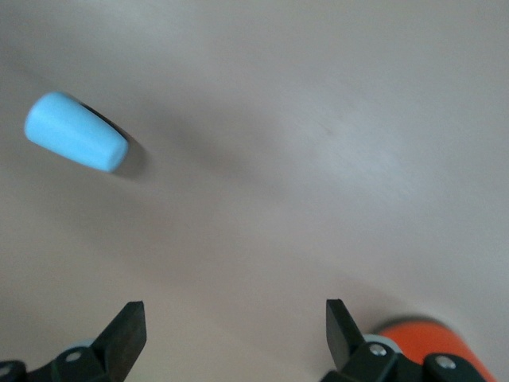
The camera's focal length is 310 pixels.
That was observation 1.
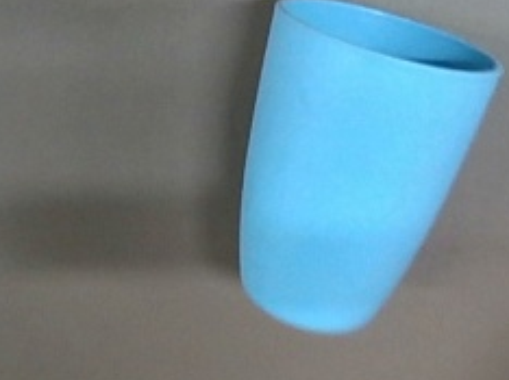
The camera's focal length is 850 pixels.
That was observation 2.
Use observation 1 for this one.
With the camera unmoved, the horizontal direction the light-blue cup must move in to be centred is right.
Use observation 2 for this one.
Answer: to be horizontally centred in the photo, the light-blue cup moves left.
